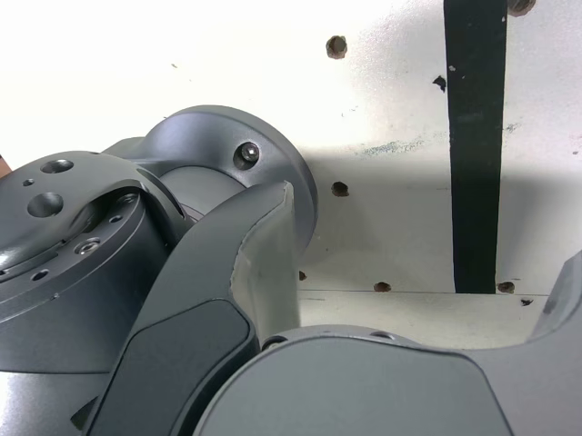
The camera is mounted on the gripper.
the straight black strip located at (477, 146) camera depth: 0.151 metres
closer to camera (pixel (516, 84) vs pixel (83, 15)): pixel (516, 84)
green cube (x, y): not found
